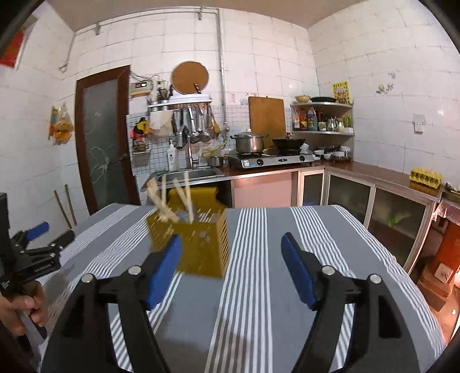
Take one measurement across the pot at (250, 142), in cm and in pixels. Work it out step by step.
Actual size ≈ 20.0 cm
Edge pixels: (247, 129), (249, 153)
Apparent size = √((249 − 247)² + (153 − 129)²) = 24 px
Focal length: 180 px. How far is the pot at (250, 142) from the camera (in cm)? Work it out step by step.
Distance = focal length × actual size ÷ apparent size = 180 × 20.0 ÷ 24 = 150.0 cm
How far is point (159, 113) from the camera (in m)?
1.309
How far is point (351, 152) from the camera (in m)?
1.613
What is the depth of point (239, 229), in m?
0.503
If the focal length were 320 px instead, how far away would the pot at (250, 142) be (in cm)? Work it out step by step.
Distance = focal length × actual size ÷ apparent size = 320 × 20.0 ÷ 24 = 266.7 cm
